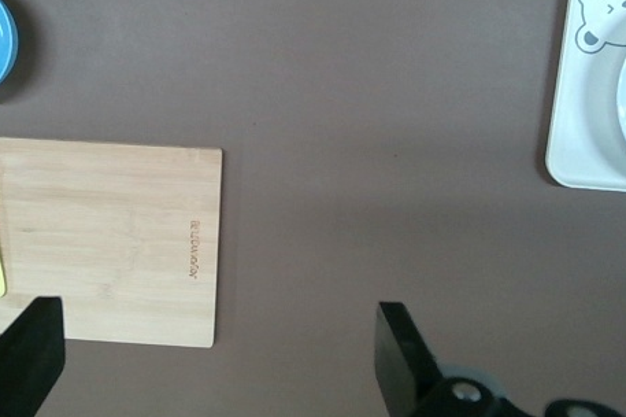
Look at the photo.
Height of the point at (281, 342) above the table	0.0in
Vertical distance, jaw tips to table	17.9in
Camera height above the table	24.1in
